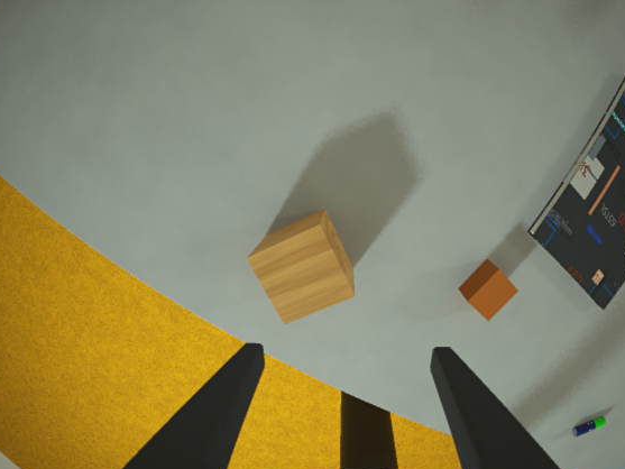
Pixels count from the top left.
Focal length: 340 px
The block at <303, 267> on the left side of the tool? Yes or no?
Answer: Yes.
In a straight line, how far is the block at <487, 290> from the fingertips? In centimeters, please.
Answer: About 15.7 cm.
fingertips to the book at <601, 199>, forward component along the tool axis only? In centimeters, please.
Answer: About 12.6 cm.
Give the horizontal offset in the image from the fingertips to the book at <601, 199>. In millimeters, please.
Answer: 219 mm right.
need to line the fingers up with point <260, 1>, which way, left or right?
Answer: Left.
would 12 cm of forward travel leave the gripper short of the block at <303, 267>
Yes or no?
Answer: No.
